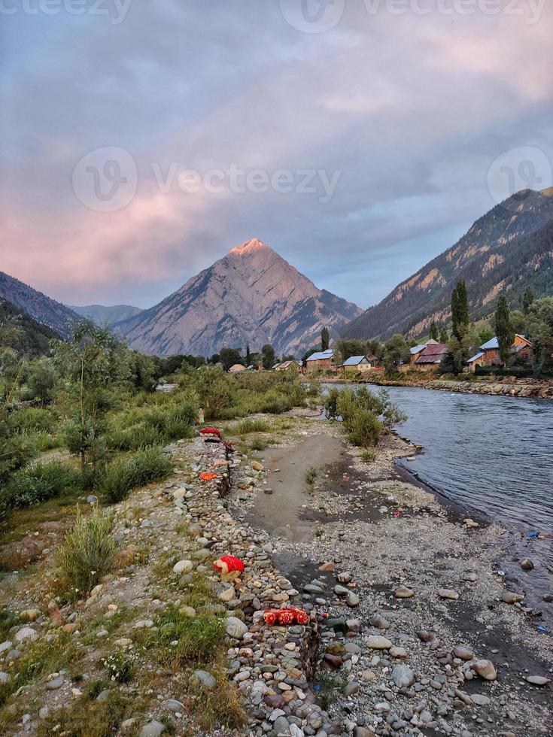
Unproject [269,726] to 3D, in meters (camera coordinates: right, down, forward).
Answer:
(-0.07, 3.66, 3.88)

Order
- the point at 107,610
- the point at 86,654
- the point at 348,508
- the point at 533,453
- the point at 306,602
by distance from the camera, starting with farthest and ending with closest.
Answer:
1. the point at 533,453
2. the point at 348,508
3. the point at 306,602
4. the point at 107,610
5. the point at 86,654

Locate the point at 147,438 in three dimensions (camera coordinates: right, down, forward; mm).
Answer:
(-5930, 3242, 17547)

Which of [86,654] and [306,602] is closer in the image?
[86,654]

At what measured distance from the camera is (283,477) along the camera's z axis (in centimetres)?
1561

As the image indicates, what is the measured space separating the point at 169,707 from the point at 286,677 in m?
1.38

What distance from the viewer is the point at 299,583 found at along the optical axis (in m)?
7.89

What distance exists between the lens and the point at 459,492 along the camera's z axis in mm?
13945

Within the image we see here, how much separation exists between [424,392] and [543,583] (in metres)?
54.3

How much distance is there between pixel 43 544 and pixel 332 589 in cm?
631

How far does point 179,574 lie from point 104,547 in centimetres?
150

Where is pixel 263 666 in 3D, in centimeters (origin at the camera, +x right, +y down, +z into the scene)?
(-16, 368, 470)

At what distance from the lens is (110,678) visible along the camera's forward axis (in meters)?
4.38

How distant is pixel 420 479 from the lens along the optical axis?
15.6m

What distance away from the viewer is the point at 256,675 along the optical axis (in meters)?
4.60

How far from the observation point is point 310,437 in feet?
77.7

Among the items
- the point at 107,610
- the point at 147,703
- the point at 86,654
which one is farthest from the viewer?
the point at 107,610

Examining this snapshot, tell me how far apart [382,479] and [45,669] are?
12822mm

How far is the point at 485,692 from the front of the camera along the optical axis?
524cm

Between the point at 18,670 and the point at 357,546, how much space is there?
7.21 m

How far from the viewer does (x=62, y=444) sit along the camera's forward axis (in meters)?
18.7

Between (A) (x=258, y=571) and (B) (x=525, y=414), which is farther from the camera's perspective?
(B) (x=525, y=414)

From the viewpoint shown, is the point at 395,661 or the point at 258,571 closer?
the point at 395,661
